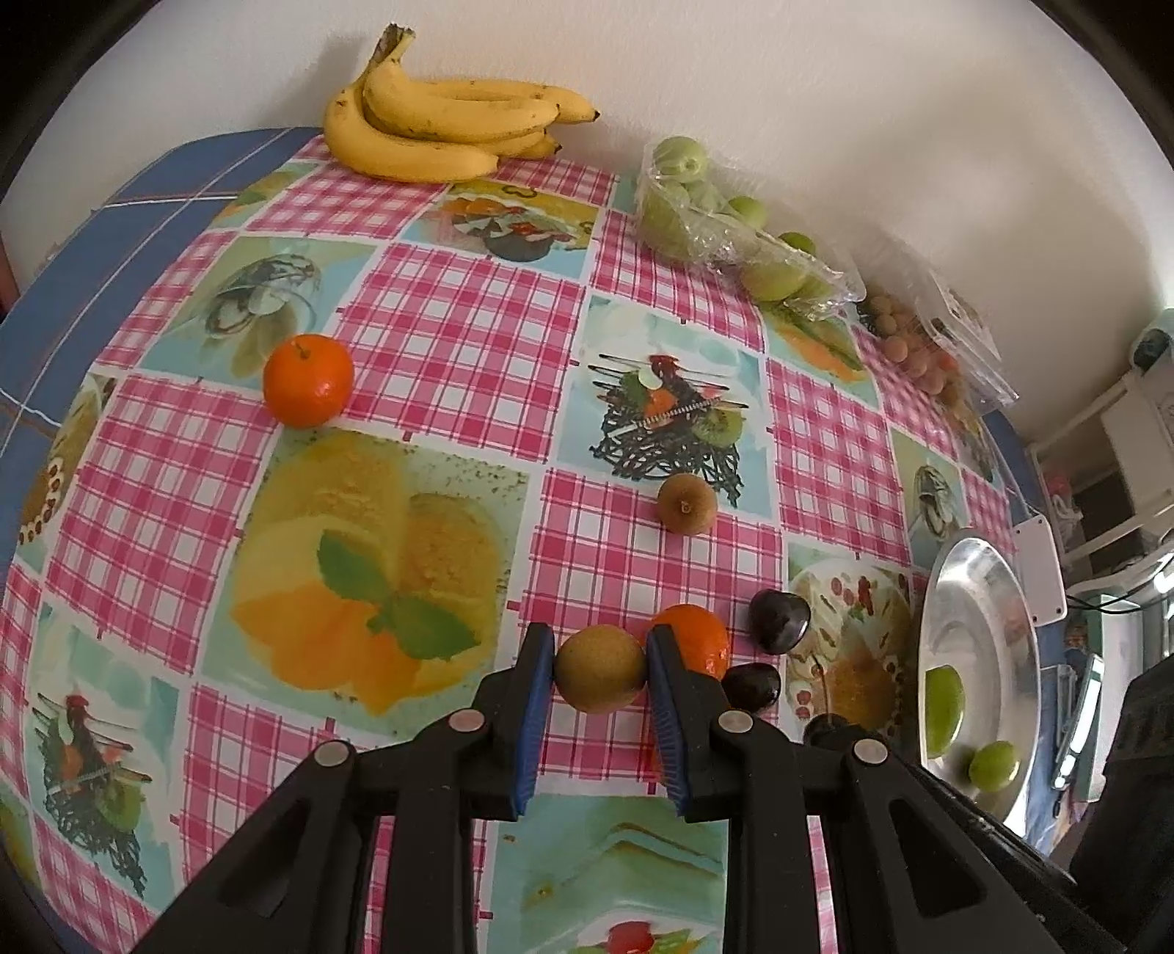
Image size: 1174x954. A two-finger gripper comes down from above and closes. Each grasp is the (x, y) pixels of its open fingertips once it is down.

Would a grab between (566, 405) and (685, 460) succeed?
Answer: No

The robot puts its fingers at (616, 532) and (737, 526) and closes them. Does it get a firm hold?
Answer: Yes

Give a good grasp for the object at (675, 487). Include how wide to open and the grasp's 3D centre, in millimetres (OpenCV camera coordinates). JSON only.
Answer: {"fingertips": [[641, 469], [712, 556]], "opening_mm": 49, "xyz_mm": [35, -2, 192]}

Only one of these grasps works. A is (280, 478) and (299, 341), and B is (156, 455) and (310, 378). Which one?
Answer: A

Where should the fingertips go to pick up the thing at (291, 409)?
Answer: [[249, 428], [378, 370]]

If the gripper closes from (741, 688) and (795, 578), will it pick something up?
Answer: Yes

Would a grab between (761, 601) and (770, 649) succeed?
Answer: No

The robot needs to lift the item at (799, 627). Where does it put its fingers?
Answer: [[751, 570], [778, 680]]

